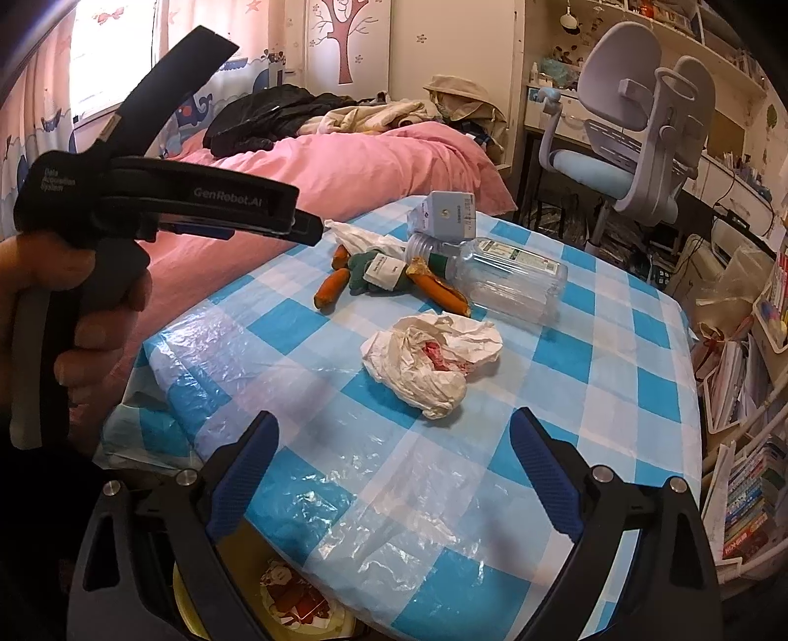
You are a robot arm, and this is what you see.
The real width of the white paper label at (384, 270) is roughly 3 centimeters.
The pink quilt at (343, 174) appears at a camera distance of 45 centimeters.
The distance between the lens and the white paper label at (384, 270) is 29 centimeters.
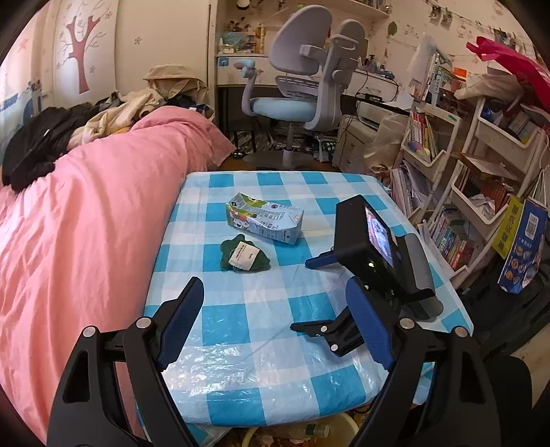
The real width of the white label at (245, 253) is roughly 3 centimeters.
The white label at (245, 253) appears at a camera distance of 29 centimeters.
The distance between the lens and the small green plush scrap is 30 centimeters.
